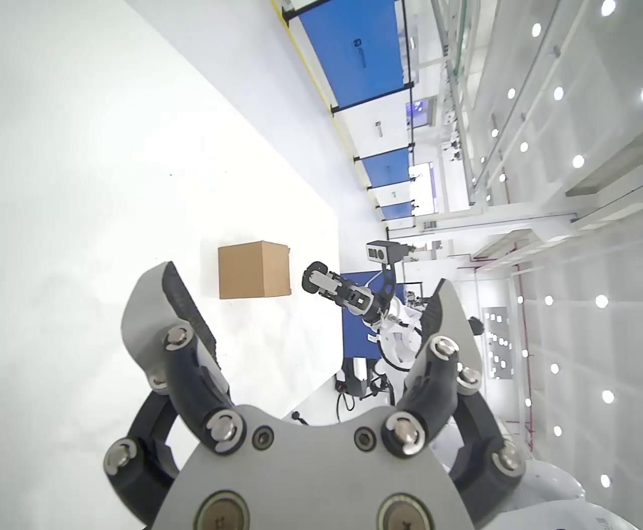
I want to know how far pixel (124, 216) is from the camera. (in inches) Return JSON.

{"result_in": 9.6}

need distance pixel (543, 439) to pixel (298, 284)
(in inches) Return JSON.

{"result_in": 300.8}

From pixel (282, 269), how far is pixel (179, 310)? (in inches) Return JSON.

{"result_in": 11.9}

